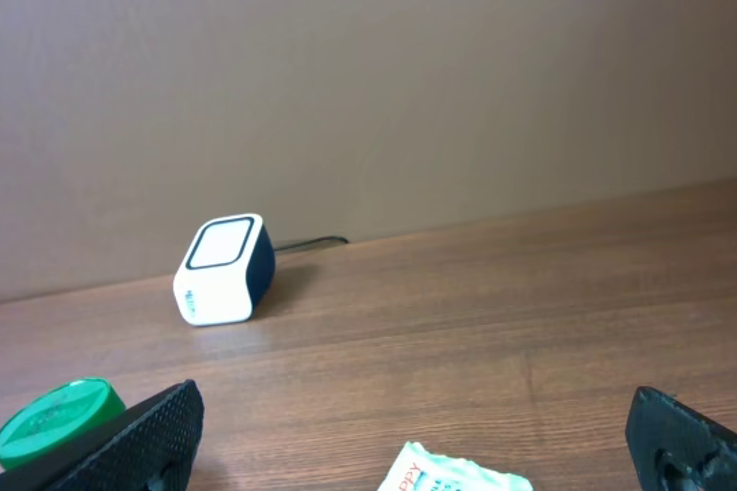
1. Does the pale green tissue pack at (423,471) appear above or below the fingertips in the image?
below
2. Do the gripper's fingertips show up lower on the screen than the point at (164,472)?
no
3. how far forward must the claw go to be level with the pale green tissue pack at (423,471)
10.5 cm
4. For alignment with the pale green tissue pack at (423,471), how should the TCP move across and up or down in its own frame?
0.4 cm right, then 15.4 cm down
